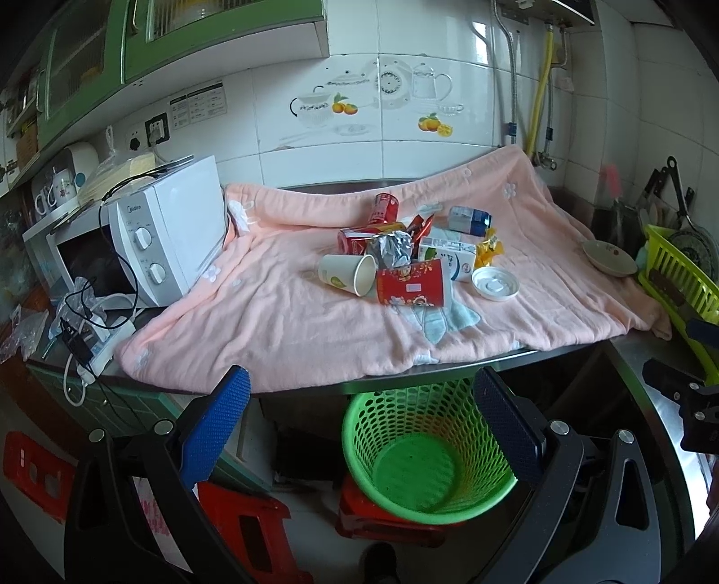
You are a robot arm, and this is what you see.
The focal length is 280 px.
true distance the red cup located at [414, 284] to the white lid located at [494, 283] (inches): 7.5
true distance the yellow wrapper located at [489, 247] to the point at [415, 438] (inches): 17.3
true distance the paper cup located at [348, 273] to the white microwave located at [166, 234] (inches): 13.3
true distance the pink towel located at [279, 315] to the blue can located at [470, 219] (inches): 19.7
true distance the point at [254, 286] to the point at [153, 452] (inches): 19.2
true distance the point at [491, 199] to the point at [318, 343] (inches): 24.0
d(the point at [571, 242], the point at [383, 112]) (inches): 24.6
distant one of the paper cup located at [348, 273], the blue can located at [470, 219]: blue can
